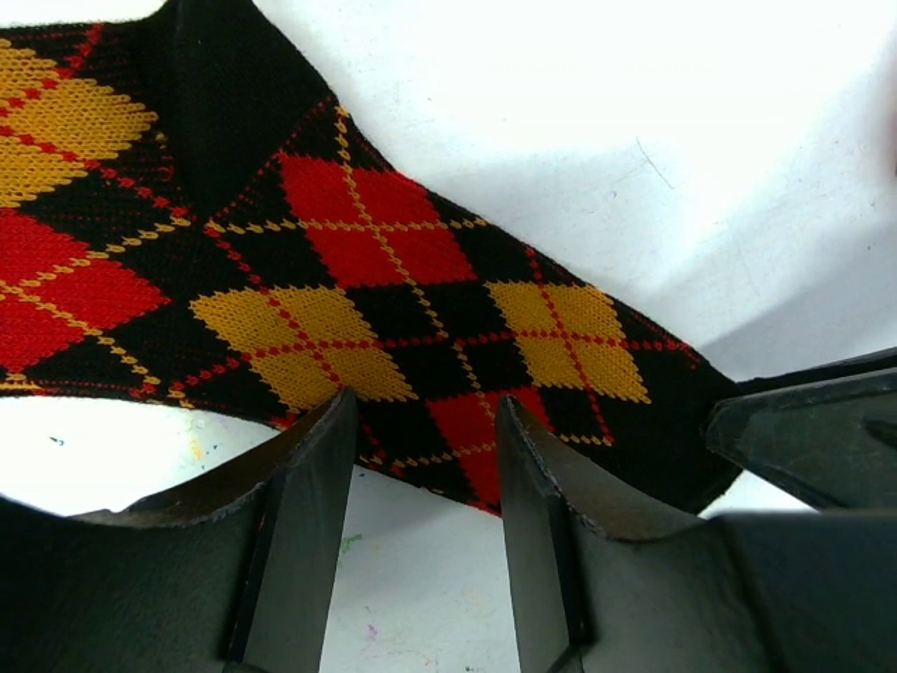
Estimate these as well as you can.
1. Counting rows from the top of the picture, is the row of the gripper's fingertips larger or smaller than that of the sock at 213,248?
Larger
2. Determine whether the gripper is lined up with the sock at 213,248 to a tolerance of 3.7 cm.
No
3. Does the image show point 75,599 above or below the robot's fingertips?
Below
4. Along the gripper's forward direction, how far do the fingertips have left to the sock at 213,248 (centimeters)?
1.8
